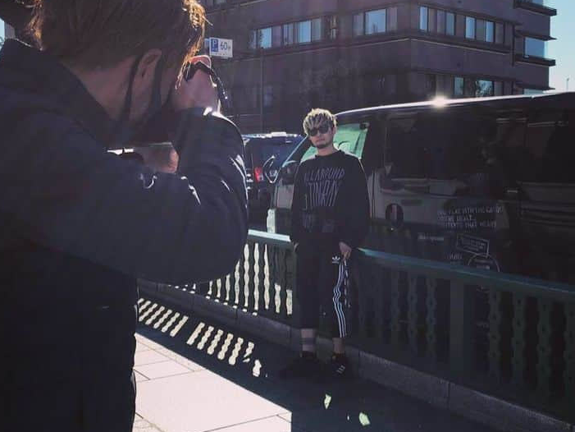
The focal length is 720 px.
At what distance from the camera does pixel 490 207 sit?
6.19 metres

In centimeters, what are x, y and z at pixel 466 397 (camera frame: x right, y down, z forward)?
(111, 113, 455)

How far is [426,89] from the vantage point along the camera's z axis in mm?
46104

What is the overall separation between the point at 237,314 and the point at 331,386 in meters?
1.74

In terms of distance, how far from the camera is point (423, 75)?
45.8 m

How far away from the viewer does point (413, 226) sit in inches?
267

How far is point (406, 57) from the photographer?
4471cm

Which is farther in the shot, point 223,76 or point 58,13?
point 223,76

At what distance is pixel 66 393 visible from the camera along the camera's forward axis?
1.18m

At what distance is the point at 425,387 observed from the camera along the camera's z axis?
4855 mm

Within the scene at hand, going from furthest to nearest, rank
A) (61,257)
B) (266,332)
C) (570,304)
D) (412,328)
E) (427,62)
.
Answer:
(427,62) → (266,332) → (412,328) → (570,304) → (61,257)

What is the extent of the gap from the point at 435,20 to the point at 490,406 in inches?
1767

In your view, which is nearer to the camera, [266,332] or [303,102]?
[266,332]

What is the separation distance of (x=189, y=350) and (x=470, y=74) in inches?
1821

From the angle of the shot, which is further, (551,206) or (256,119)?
(256,119)

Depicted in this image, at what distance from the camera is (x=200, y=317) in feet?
24.0

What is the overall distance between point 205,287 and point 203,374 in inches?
78.9

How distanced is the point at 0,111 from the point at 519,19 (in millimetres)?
60777

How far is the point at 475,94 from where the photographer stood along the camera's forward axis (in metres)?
48.9

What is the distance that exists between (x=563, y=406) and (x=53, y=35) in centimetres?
367

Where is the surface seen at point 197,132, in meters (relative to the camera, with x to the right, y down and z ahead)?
(-0.16, -0.15, 1.29)

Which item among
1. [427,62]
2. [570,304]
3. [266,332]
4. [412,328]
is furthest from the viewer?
[427,62]

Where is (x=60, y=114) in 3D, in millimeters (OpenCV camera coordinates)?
(-361, -161, 1143)
